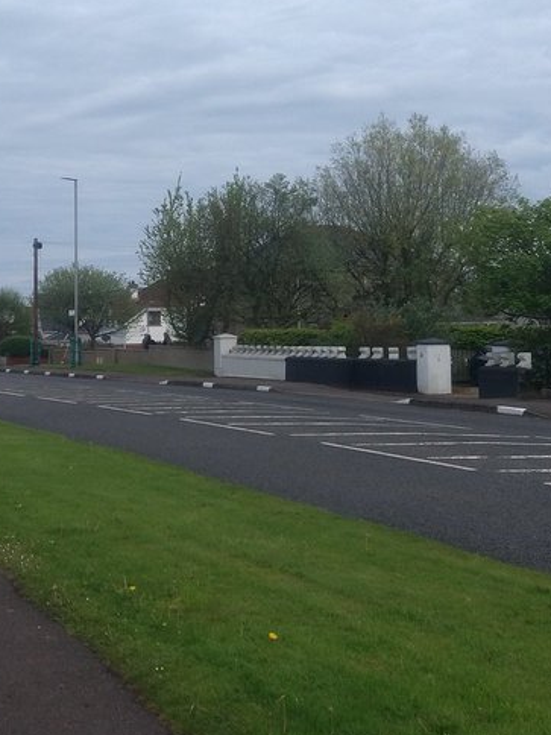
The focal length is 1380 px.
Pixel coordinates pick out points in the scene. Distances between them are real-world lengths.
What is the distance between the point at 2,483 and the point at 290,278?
145 ft

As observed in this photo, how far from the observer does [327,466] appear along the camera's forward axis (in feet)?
56.9

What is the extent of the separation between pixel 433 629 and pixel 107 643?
1793mm

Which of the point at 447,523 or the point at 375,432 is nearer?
the point at 447,523

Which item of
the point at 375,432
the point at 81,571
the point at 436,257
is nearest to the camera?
the point at 81,571

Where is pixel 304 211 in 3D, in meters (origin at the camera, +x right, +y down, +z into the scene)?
(1.19, -6.48, 57.37)

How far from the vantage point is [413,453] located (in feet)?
63.6

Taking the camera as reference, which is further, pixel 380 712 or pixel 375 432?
pixel 375 432

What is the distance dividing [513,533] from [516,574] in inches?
84.3

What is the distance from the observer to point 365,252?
55.8m

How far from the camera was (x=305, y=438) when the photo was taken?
2198cm

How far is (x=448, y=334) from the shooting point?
42115 millimetres

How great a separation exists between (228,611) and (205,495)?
5692mm

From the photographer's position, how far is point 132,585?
29.2 feet

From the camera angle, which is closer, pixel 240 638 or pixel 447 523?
pixel 240 638

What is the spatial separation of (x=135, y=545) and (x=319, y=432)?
13.0 meters

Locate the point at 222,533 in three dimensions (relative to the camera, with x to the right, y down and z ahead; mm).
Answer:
(-432, 1321, 11207)

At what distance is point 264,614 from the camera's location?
8.09 metres

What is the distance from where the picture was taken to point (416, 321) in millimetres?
43790

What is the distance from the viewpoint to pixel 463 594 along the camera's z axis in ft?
29.1

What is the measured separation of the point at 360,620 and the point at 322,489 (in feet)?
22.8

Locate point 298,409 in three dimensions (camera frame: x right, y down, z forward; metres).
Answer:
(0.49, 0.91, 30.88)

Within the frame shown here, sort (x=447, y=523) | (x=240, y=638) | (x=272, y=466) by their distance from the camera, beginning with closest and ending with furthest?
(x=240, y=638)
(x=447, y=523)
(x=272, y=466)
